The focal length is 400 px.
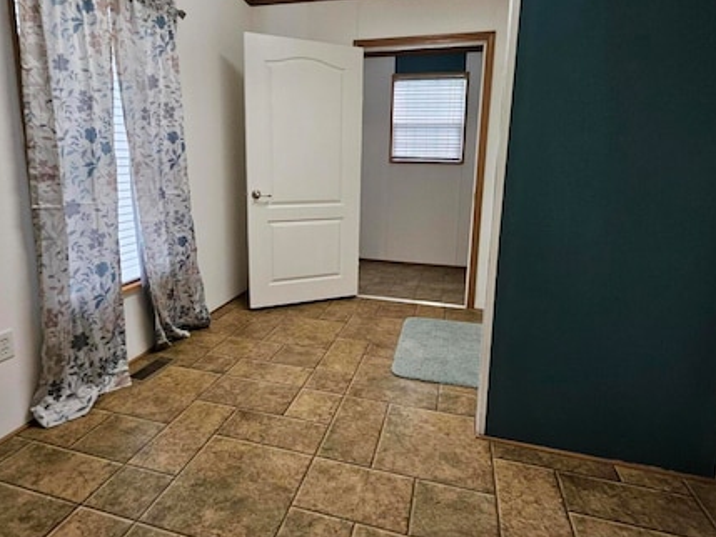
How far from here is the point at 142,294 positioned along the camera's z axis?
2.30m

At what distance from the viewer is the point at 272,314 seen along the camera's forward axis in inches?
118

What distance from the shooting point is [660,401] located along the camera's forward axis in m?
1.61

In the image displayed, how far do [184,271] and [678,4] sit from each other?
2622mm

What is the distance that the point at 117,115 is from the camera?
1.93 meters

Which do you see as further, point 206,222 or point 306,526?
point 206,222

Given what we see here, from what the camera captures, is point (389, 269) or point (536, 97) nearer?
point (536, 97)

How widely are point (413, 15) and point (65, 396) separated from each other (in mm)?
3164

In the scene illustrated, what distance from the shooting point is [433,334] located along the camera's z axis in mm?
2731

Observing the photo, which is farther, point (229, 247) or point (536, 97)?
point (229, 247)

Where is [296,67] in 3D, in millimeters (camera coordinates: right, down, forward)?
(-453, -1468, 2690)

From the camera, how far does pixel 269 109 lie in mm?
2702

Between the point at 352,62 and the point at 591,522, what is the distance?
9.34 feet

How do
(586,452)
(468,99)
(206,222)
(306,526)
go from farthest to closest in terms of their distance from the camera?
(468,99) → (206,222) → (586,452) → (306,526)

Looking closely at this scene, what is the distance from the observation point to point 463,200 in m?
4.25

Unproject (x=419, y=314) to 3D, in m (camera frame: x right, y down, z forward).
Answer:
(0.45, 0.31, 3.08)

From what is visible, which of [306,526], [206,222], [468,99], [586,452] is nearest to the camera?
[306,526]

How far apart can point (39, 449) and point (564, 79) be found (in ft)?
8.00

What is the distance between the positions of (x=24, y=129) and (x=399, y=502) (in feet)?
6.55

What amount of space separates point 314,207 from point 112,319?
156cm

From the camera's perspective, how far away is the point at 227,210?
3.00 meters

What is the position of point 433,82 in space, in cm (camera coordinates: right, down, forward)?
(77, -197, 398)

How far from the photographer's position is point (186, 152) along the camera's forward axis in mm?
2378
